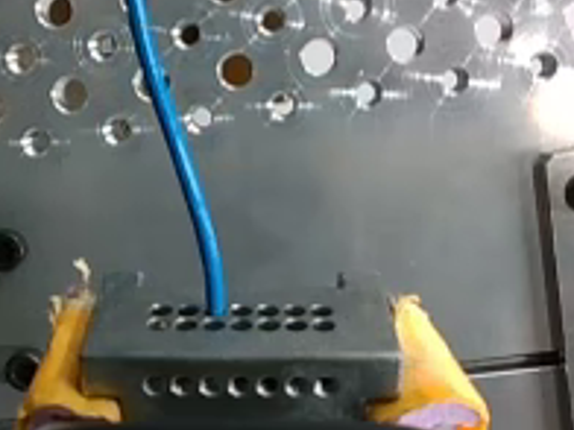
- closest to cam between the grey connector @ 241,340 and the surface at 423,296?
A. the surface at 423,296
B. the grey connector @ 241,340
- B
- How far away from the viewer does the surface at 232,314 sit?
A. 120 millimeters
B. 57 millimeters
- A
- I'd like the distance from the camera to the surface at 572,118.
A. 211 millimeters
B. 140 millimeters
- A
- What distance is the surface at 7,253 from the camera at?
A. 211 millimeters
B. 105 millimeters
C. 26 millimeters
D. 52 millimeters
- A
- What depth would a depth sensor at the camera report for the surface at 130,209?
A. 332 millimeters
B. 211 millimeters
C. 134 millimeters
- B
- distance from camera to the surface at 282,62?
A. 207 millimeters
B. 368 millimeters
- A
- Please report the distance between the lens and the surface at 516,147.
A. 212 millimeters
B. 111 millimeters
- A
